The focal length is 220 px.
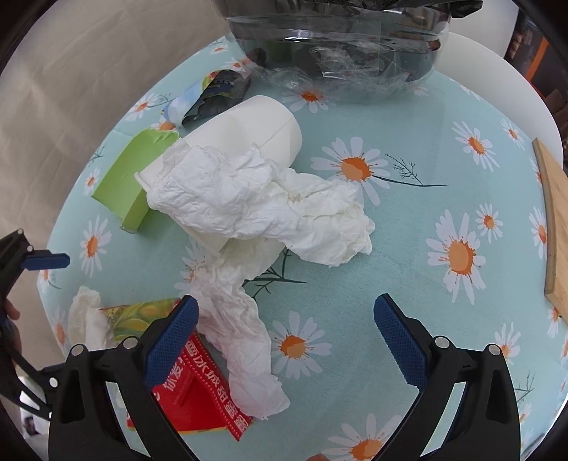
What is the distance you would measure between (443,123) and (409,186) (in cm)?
10.7

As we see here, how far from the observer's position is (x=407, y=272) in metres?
0.124

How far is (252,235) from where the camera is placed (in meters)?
0.083

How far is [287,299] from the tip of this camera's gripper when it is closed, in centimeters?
0.3

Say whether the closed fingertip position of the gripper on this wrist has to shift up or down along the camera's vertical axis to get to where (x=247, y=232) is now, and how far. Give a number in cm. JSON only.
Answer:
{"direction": "up", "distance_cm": 3.8}

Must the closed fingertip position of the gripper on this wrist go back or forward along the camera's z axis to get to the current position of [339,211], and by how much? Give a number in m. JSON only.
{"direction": "back", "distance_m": 0.027}

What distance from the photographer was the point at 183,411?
0.091 metres

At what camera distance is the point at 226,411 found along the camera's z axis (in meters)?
0.089

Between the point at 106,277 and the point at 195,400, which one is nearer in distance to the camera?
the point at 195,400

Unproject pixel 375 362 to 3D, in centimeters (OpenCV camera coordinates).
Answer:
(5.6, 7.8, 11.0)

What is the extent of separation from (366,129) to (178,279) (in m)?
0.192

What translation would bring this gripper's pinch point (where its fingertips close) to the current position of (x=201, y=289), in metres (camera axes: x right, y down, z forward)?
(-0.054, -0.002, 0.001)

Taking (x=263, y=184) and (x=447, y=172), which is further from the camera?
(x=447, y=172)

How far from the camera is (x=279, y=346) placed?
121mm

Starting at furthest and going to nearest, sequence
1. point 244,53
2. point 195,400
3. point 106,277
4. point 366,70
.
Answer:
point 244,53 → point 106,277 → point 366,70 → point 195,400

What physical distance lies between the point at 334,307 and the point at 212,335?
0.258 feet

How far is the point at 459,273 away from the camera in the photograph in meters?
0.117

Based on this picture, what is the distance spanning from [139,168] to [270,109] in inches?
5.18

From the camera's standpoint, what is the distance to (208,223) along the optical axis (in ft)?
0.263

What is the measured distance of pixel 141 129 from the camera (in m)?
0.208

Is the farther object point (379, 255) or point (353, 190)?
point (379, 255)

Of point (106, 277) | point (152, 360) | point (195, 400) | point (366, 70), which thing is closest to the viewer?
point (152, 360)

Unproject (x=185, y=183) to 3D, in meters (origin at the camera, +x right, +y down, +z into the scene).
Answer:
(-0.038, -0.020, 0.076)

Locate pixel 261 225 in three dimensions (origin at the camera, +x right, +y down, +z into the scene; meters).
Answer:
(-0.008, -0.004, 0.080)

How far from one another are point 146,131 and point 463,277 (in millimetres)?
287

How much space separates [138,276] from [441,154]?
0.915 ft

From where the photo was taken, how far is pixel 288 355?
118 millimetres
